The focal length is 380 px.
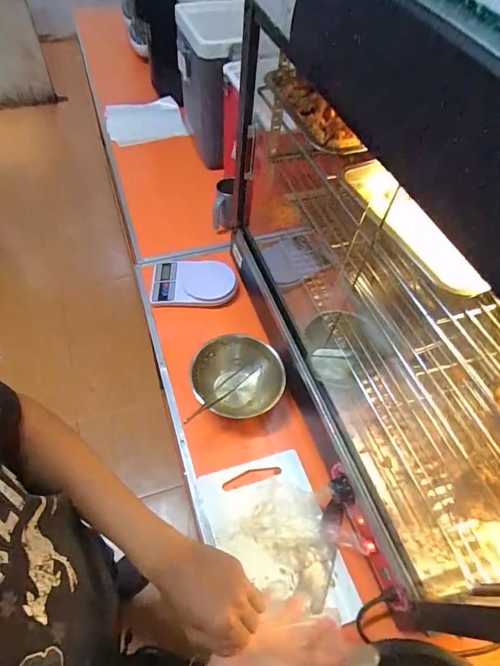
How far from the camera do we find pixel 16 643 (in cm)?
24.1

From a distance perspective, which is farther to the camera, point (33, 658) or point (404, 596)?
point (404, 596)

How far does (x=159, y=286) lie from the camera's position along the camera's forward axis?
1002 mm

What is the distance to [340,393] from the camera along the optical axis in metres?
0.788

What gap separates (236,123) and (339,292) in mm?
704

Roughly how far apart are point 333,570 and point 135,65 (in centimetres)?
249.1

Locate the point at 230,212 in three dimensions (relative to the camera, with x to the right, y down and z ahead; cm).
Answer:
(-6.0, -34.3, 113.5)

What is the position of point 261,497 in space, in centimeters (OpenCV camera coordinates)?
(2.0, 31.3, 69.7)

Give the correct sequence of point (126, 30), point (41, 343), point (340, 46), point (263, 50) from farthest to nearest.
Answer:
point (126, 30) > point (41, 343) > point (263, 50) > point (340, 46)

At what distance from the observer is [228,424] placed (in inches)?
30.99

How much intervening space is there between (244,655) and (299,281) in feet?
2.654

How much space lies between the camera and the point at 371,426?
699mm

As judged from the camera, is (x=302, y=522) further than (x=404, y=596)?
Yes

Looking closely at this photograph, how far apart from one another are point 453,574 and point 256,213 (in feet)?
2.961

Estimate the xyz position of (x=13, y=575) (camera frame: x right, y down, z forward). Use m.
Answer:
(-0.176, 0.182, 0.256)

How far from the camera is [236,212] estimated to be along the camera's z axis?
44.64 inches

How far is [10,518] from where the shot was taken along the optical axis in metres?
0.269

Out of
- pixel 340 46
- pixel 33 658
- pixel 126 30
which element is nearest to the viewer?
pixel 33 658

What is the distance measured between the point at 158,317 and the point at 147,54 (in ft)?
5.410

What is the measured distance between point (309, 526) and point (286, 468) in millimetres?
114

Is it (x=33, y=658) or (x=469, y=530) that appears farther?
(x=469, y=530)

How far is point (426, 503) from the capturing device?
0.621 metres

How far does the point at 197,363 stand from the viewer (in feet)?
2.745
